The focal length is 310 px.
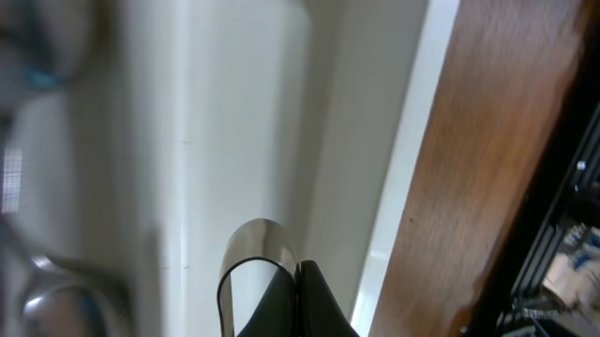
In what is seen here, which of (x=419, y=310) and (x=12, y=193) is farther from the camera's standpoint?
(x=419, y=310)

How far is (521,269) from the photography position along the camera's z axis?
301 millimetres

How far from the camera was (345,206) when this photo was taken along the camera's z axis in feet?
0.64

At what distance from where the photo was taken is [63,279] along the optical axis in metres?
0.14

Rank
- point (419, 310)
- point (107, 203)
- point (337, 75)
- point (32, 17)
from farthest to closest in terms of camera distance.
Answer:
point (419, 310) > point (337, 75) > point (107, 203) > point (32, 17)

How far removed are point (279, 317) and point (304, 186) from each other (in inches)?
4.63

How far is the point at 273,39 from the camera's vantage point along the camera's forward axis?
0.14 metres

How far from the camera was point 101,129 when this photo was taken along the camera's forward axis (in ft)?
0.41

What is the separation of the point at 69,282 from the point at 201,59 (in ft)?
0.39

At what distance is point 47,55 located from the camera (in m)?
0.11

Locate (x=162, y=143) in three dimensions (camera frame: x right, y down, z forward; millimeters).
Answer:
(-63, -12, 139)

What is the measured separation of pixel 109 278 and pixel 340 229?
0.13 m

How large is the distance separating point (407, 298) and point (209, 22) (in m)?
0.26

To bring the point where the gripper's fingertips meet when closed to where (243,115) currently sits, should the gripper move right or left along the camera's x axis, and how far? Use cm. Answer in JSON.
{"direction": "left", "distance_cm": 2.8}

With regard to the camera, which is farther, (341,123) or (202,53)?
(341,123)

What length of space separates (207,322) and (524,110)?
0.28m

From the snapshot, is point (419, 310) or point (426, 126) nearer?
point (426, 126)

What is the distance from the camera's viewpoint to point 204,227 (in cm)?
16.2

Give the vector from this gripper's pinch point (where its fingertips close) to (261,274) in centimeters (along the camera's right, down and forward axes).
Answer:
(-2.2, 2.8, 8.1)

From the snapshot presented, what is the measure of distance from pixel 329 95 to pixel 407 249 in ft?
0.49

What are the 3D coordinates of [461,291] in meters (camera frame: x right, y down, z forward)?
(0.160, 0.123, 0.302)

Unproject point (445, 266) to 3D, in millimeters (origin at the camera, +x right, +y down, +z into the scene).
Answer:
(131, 88, 275)

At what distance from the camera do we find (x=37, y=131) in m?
0.12

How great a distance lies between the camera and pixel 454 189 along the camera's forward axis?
9.45 inches

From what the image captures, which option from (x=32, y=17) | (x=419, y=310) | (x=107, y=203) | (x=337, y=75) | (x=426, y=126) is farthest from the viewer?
(x=419, y=310)

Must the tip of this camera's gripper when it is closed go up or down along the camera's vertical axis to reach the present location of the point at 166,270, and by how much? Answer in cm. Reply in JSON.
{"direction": "down", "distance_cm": 2.0}

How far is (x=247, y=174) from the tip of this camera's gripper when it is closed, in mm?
78
